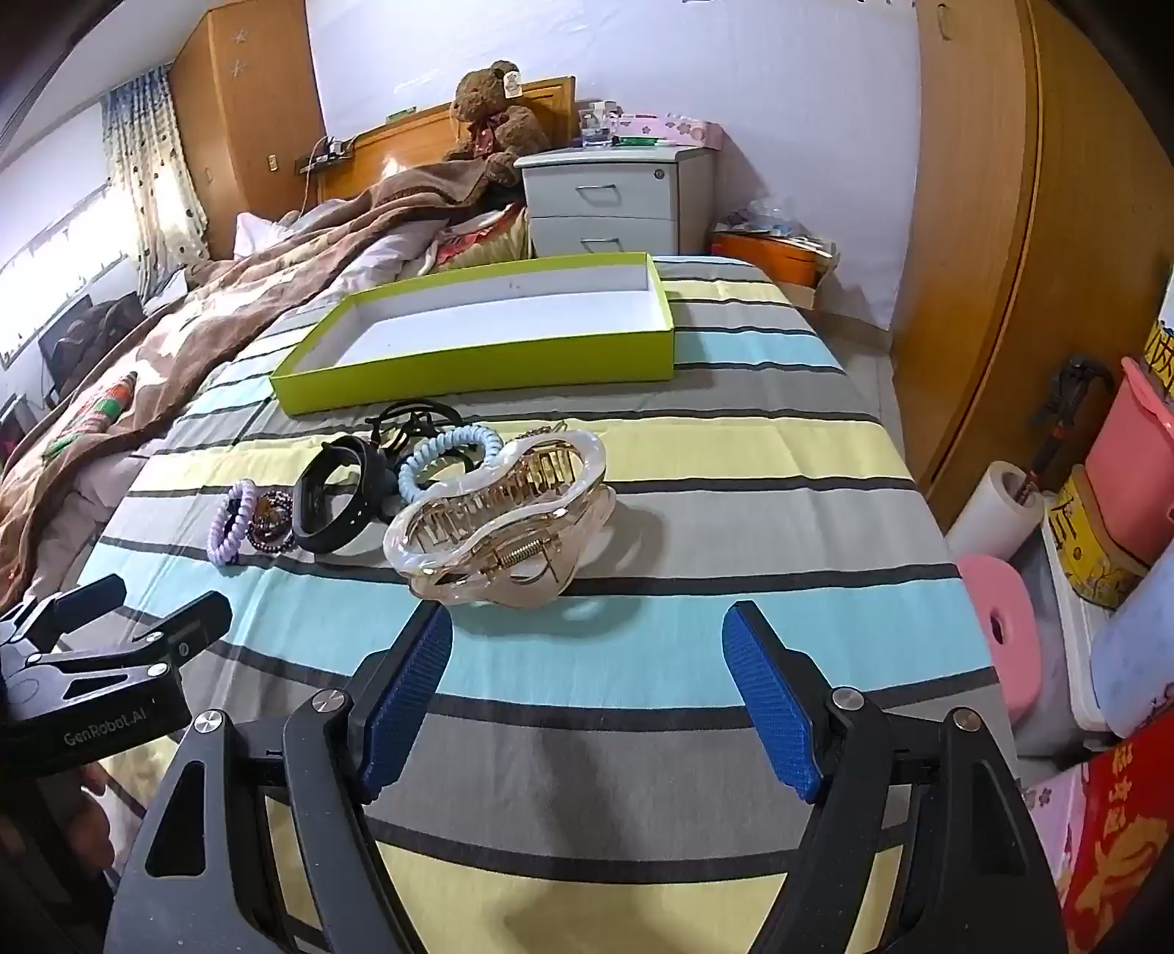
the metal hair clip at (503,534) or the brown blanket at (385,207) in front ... the metal hair clip
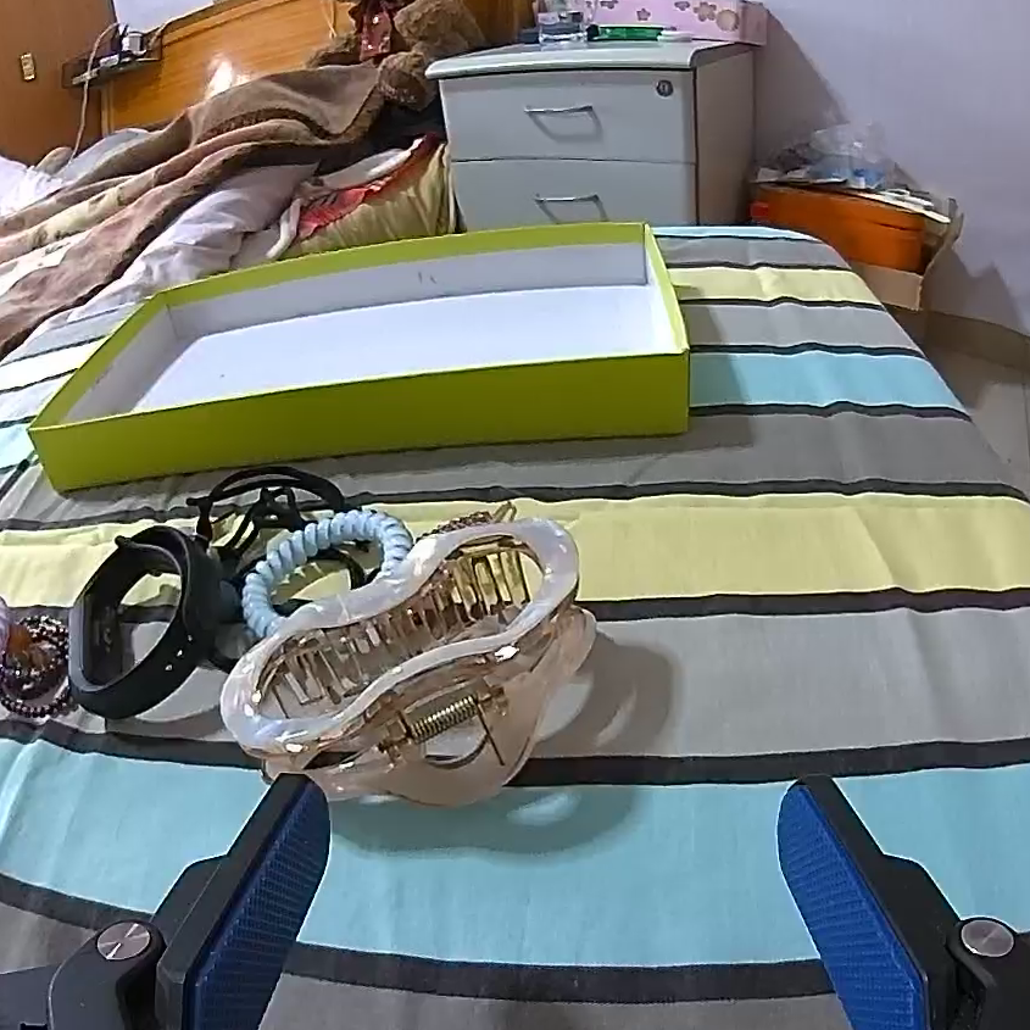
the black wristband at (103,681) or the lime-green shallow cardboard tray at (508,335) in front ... the black wristband
